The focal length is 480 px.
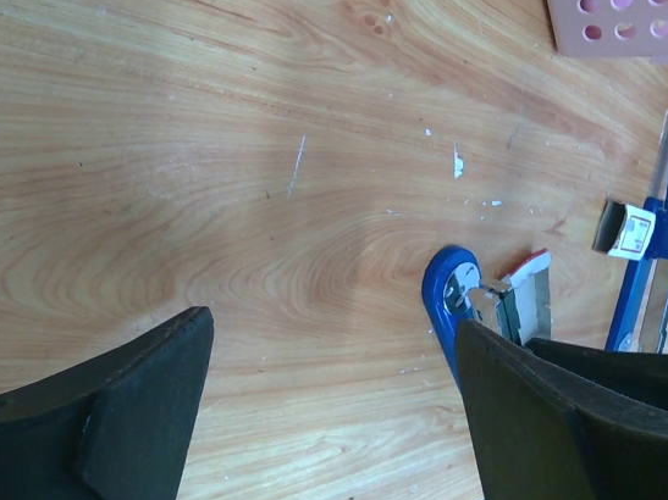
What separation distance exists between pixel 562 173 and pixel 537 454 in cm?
25.1

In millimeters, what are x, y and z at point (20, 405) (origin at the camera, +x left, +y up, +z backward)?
(47, -23, -70)

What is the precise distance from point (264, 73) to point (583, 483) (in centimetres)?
14.5

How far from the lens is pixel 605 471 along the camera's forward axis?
0.065m

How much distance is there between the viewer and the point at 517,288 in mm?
277

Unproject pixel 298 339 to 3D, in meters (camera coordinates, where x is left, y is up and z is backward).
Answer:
(0.015, -0.037, -0.197)

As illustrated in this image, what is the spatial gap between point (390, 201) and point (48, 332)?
0.139 meters

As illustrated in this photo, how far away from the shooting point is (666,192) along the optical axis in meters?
0.403

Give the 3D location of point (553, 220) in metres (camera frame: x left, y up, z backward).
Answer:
(-0.141, 0.019, -0.305)

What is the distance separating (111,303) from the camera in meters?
0.147

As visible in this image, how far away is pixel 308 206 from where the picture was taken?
7.28 inches

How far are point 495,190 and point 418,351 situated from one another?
9.6 cm

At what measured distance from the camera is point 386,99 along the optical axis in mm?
196

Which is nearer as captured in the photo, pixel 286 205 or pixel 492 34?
pixel 286 205

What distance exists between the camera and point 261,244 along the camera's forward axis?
0.176 metres

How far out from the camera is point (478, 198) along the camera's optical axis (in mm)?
250

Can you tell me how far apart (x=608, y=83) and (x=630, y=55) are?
0.084m

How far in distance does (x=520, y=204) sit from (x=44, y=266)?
9.46 inches

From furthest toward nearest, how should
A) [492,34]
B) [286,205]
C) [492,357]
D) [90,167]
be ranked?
[492,34]
[286,205]
[90,167]
[492,357]

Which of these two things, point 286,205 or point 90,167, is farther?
point 286,205

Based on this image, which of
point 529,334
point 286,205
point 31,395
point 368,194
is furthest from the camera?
point 529,334

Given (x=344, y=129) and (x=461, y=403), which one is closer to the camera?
(x=344, y=129)

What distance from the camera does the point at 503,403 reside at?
0.341 feet
